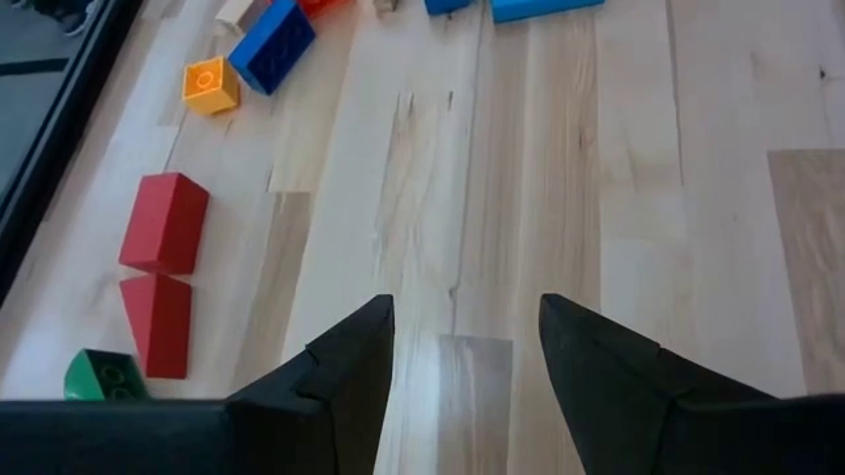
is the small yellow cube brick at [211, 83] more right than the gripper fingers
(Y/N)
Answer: N.
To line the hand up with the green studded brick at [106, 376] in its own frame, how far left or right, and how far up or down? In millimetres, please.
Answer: Left 190 mm / down 97 mm.
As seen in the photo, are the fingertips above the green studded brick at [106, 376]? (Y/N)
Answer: Y.
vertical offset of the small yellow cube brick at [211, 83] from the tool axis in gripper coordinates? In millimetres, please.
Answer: Up 58 mm.
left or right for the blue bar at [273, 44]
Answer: Left.
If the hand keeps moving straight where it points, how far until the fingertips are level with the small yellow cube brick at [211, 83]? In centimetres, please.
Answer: 23.7 cm.
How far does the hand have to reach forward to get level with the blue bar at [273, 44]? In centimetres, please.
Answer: 24.2 cm.
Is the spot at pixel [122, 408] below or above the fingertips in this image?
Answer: Below.
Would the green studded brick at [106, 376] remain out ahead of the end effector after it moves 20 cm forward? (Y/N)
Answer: N.
